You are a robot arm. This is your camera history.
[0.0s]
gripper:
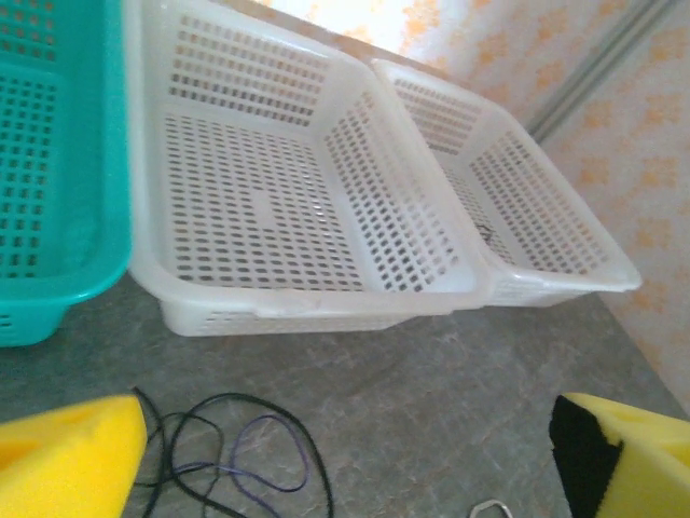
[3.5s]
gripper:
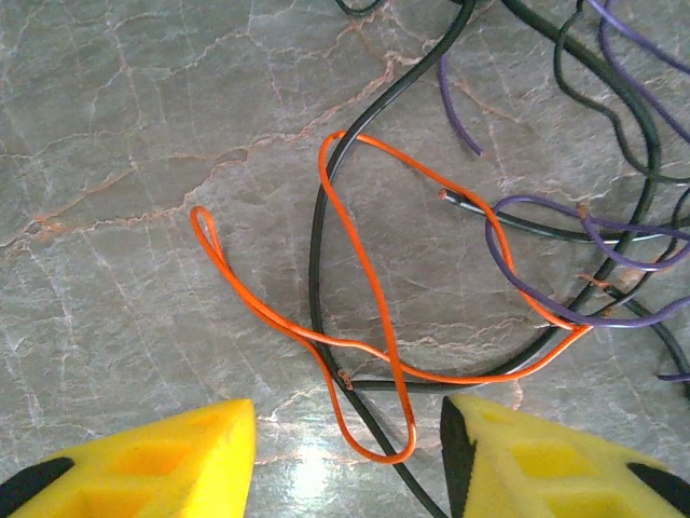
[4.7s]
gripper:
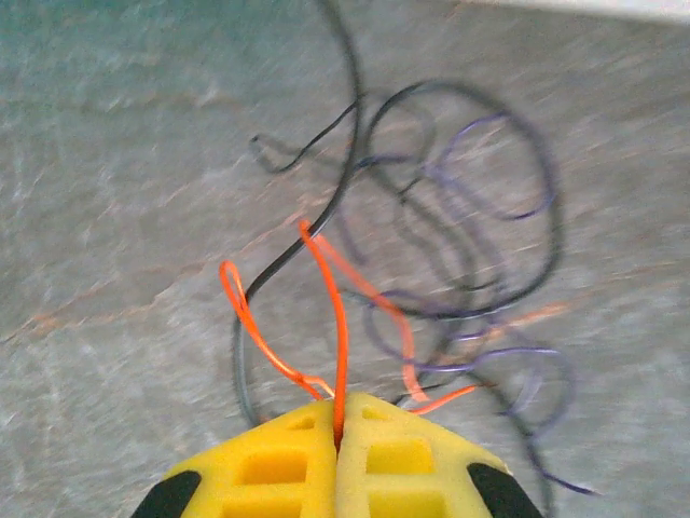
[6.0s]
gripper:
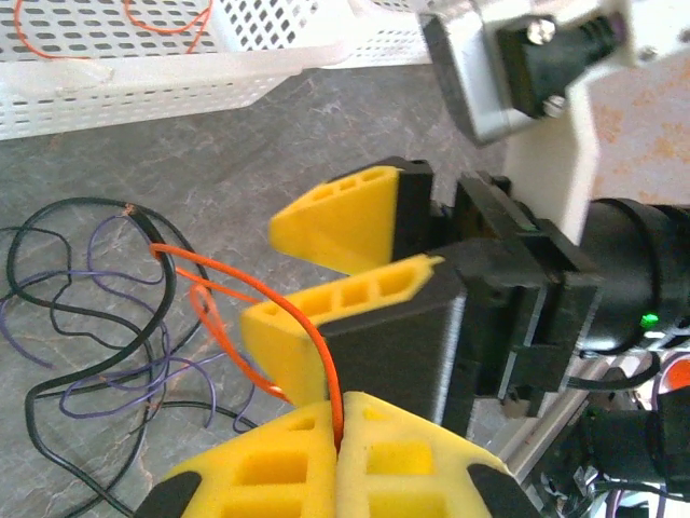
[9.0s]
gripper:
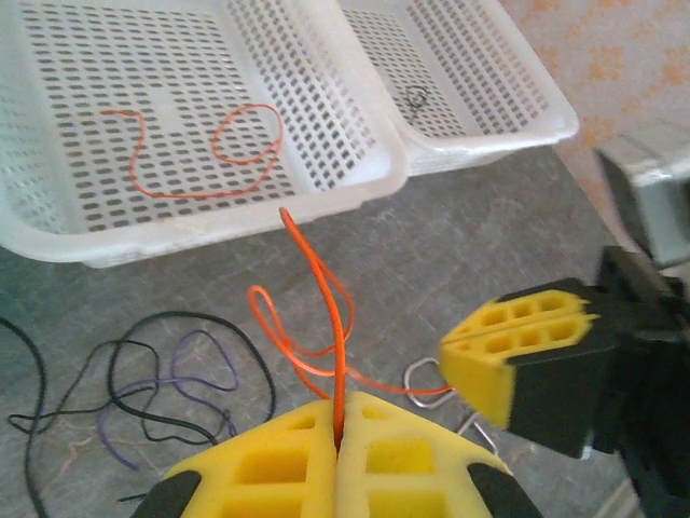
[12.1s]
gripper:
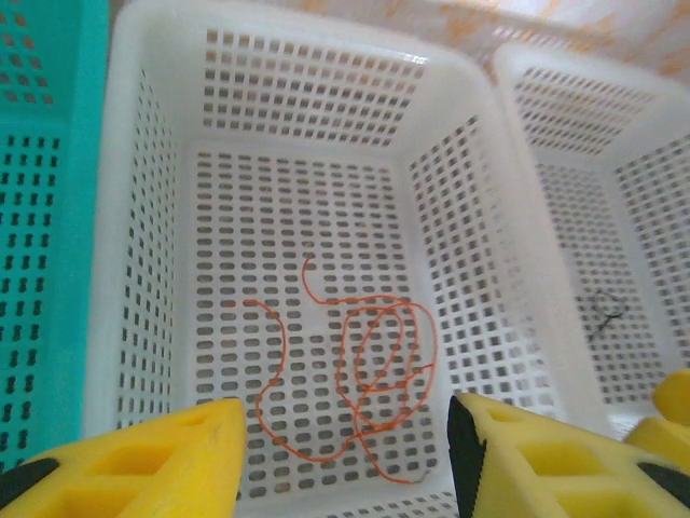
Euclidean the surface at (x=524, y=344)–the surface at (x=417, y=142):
193 mm
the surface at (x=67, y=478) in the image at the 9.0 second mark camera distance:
242 mm
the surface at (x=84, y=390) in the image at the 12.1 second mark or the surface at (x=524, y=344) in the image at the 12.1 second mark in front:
the surface at (x=84, y=390) in the image at the 12.1 second mark
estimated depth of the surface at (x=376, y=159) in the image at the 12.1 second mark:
390 mm
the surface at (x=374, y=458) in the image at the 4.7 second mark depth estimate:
67 mm
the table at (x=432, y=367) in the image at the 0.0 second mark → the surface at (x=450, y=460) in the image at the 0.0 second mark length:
82 mm
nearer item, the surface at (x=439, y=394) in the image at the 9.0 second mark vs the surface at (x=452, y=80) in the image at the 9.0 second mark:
the surface at (x=439, y=394) in the image at the 9.0 second mark
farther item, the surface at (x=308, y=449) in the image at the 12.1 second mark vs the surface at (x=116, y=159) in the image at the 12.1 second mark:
the surface at (x=308, y=449) in the image at the 12.1 second mark
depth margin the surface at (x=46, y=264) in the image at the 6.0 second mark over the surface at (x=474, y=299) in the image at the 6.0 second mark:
137 mm
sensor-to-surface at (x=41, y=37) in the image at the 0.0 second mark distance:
371 mm
